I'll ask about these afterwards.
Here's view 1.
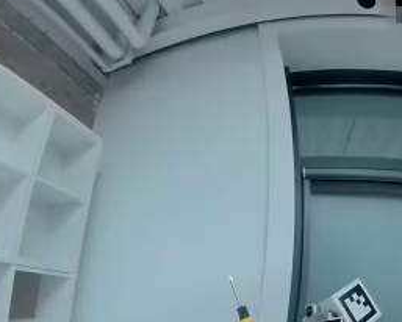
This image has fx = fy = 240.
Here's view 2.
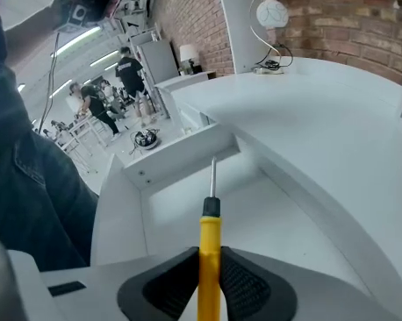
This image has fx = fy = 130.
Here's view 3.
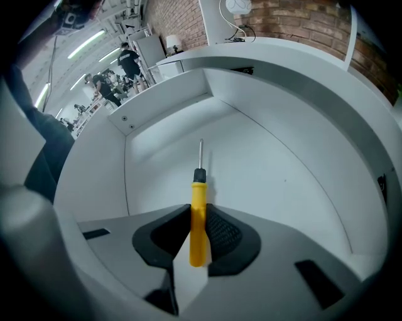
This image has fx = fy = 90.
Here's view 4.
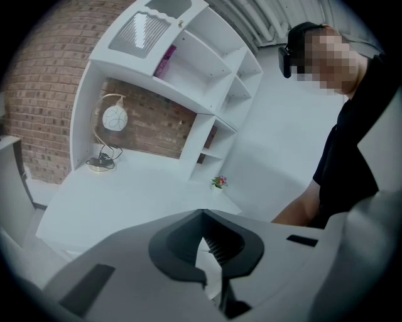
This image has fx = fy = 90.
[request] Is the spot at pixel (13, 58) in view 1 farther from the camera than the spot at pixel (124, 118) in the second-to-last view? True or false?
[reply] true
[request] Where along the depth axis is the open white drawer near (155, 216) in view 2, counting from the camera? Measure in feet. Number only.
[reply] 0.9
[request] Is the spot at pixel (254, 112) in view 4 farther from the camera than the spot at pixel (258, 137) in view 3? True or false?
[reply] true
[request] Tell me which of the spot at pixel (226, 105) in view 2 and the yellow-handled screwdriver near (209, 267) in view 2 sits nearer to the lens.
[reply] yellow-handled screwdriver near (209, 267) in view 2
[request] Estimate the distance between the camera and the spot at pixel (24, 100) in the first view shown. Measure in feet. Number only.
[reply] 2.8
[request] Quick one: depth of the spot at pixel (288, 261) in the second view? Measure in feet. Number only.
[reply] 0.4
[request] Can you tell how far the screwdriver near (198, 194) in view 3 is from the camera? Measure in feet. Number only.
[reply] 0.4
